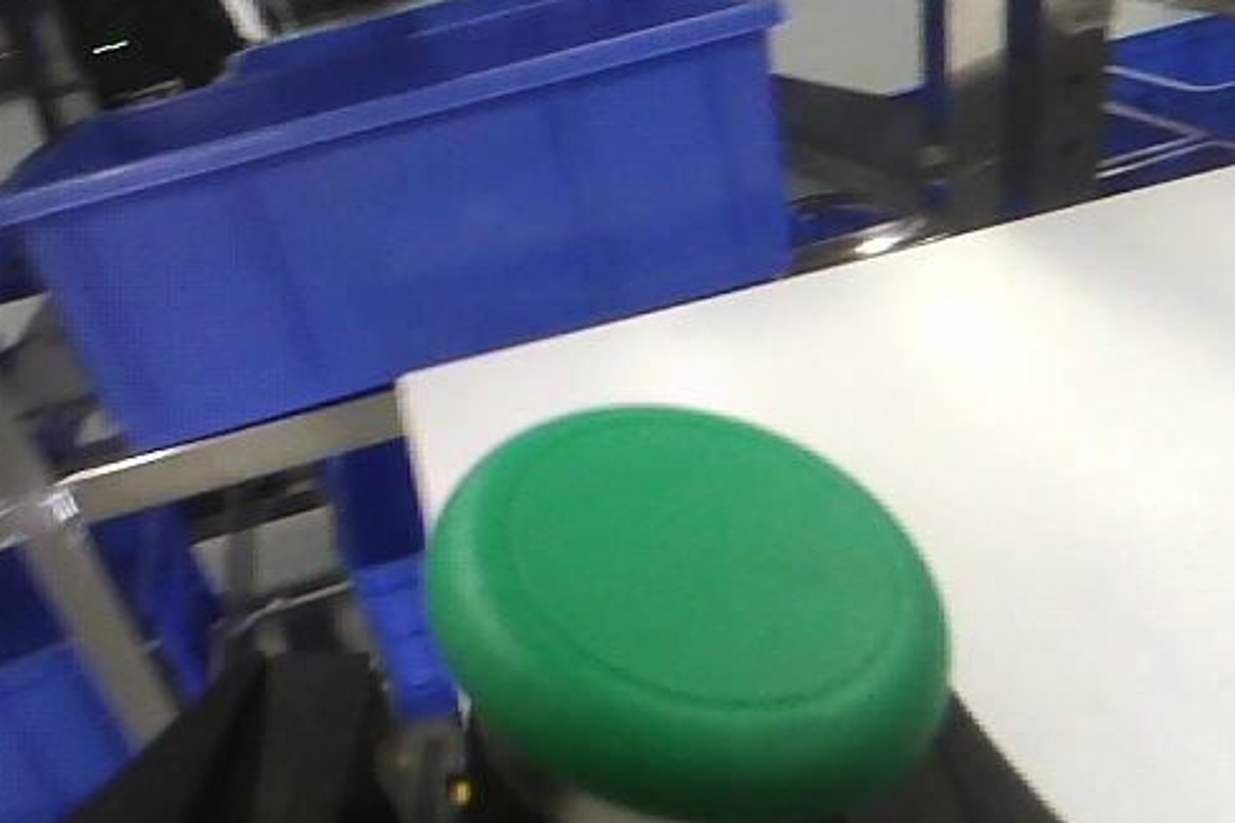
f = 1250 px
Planning a pinch grasp on the green button: how wide is it, in cm? Just the number.

3.7

Estimate the camera's range to the green button. In cm, please. Just the number.

8.7

